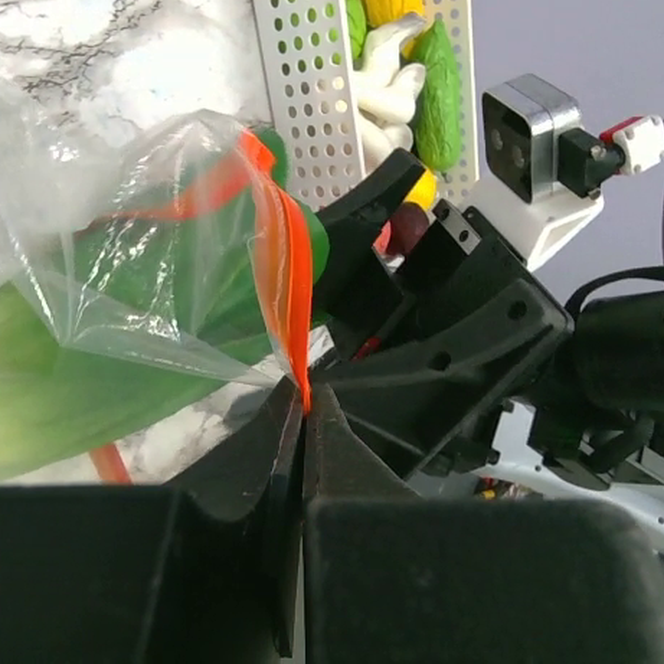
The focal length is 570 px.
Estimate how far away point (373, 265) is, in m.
0.291
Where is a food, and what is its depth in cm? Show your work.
Position in the image: (437, 137)
Edges: (433, 23), (439, 170)
Apparent size = sqrt((439 - 433)^2 + (170 - 23)^2) = 147 px
Real size ≈ 12.8 cm
Distance = focal length * real size / apparent size = 570 * 12.8 / 147 = 49.6 cm
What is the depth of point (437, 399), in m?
0.224
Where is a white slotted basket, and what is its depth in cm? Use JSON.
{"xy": [300, 7], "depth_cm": 37.5}
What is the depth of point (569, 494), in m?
0.446
